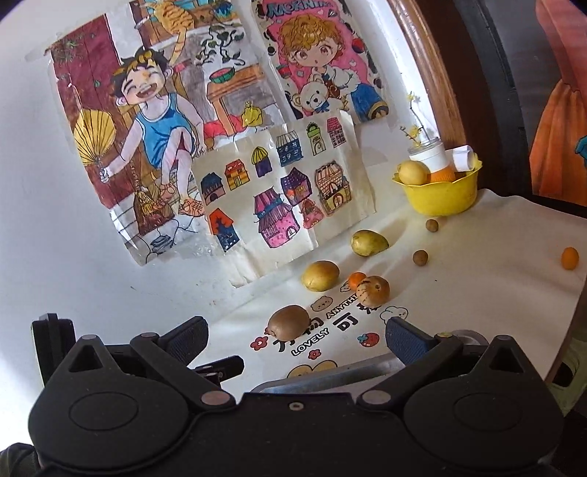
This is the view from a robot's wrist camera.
Prompt: Identify whichever of pixel (x=379, y=352) and pixel (x=437, y=84) lies farther from the camera.
Response: pixel (x=437, y=84)

Prompt: For the log: distance between pixel (x=325, y=251) and pixel (x=379, y=352)? Roughly is fine.
Response: 30 cm

Prompt: Between pixel (x=381, y=324) and pixel (x=325, y=251), which is nearer the lens?
Response: pixel (x=381, y=324)

Prompt: Guess how far pixel (x=143, y=331) is from the lens. Roughly is fine.
Response: 48 cm

Prompt: Is pixel (x=275, y=195) out past 100 cm from the camera? (yes/no)
Response: no

Prompt: Give the depth of pixel (x=116, y=306) relative to the camera. Roughly is fine.
Response: 45 cm

